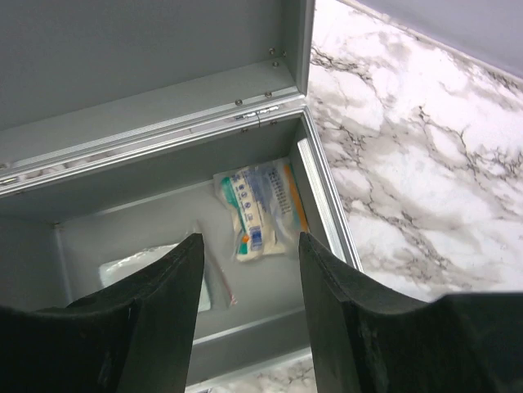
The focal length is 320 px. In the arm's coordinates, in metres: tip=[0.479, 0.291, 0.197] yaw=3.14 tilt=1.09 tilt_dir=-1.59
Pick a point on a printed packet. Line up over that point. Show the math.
Printed packet: at (262, 209)
Going straight down, the gripper lands at: (253, 254)
Offset right in the image: about 0.008 m
Offset up in the image: about 0.042 m
Image right, in the arm's axes = (cos(yaw), sin(yaw)) = (cos(3.14), sin(3.14)) = (-1.000, 0.002)
Image up, in the arm's axes = (-sin(yaw), cos(yaw)) = (-0.002, -1.000)
Move = offset right * image right + offset up * image up = 0.008 * (-1.000, 0.002) + 0.042 * (-0.002, -1.000) = (-0.008, -0.042) m
New position = tip + move = (0.479, 0.291) + (-0.008, -0.042) = (0.471, 0.249) m
Distance to move = sqrt((-0.008)^2 + (-0.042)^2) = 0.043 m
Lined up already (within 0.02 m)? 0.043 >= 0.02, so no
